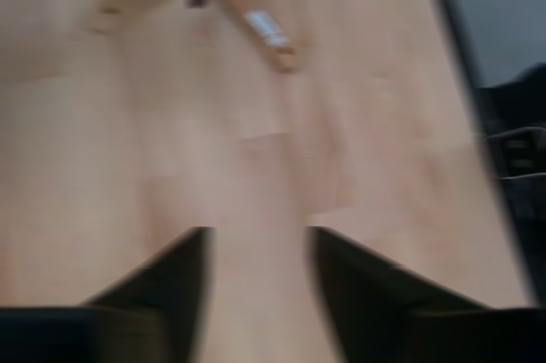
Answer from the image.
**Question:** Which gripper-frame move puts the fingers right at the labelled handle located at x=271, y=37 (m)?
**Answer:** 0.03 meters right / 0.08 meters up / 0.24 meters forward

